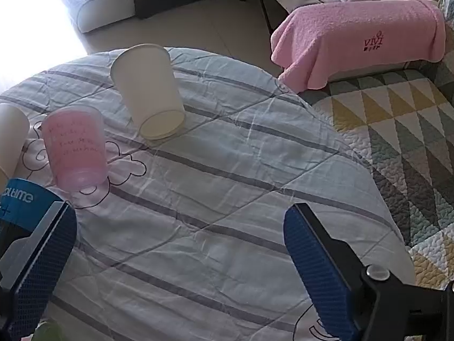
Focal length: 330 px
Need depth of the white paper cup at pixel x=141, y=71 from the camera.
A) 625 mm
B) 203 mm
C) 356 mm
C
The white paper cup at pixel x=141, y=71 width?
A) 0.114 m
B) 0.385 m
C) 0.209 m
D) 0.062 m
D
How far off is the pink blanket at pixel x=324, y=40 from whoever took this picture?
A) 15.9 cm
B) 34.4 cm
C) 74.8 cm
C
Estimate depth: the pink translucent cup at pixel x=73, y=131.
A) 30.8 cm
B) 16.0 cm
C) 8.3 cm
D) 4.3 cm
A
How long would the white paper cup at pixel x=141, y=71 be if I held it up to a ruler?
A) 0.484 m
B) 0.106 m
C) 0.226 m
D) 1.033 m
B
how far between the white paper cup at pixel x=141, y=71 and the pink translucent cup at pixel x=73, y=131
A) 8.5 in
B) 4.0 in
B
